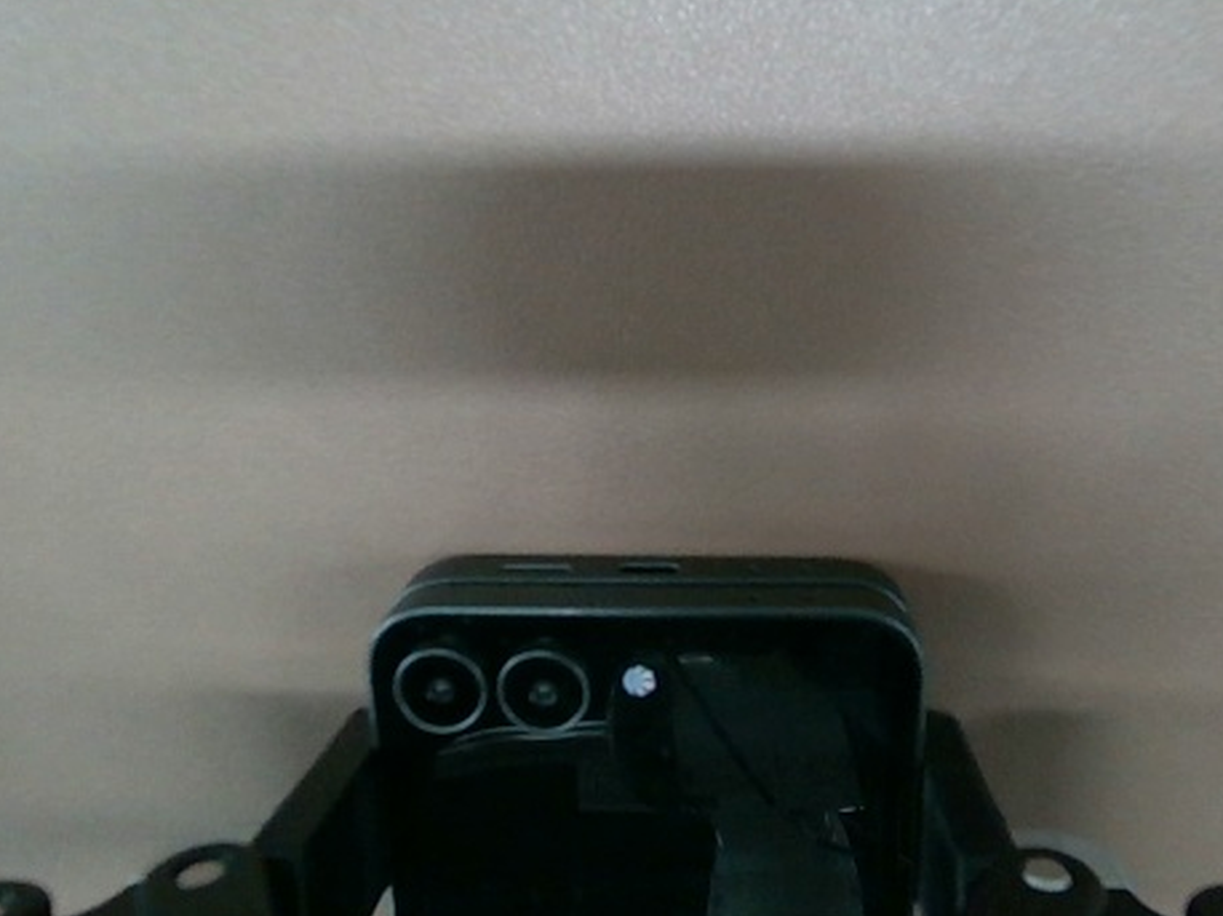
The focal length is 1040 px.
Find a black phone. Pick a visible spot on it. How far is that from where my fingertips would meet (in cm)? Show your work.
Where the fingertips would meet: at (653, 752), depth ≈ 16.4 cm
Black phone: at (652, 757), depth ≈ 13.5 cm
Forward = object depth − fingertip depth = 13.5 − 16.4 = -2.9 cm
Right of the fingertips ≈ 0.2 cm
Down from the fingertips ≈ -1.1 cm
Distance = √(forward² + right² + down²) = √((-2.9)² + 0.2² + (-1.1)²) = 3.1 cm
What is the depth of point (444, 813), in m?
0.137
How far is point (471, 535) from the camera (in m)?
0.143
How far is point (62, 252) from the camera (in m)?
0.135
